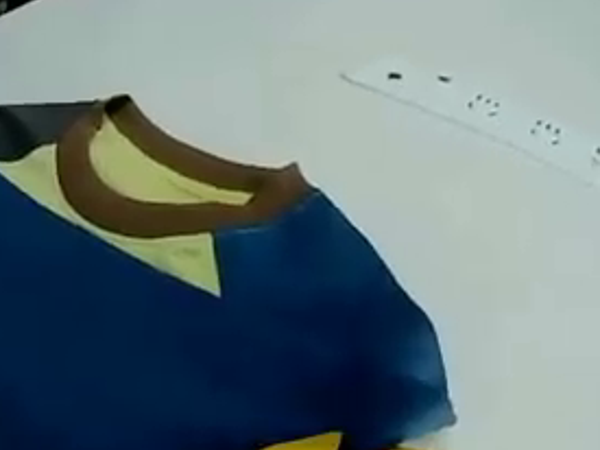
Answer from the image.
What's the camera's distance to the surface at (461, 136), in mm? Tell me briefly. Answer: Close to 236mm.
For this image, is the surface at (435, 350) less than 200mm away from the camera? Write 1 for yes and 0 for no. Answer: 1
In this photo, does the surface at (7, 219) lie less than 300mm from the point the shot was taken from? Write 1 for yes and 0 for no. Answer: 1
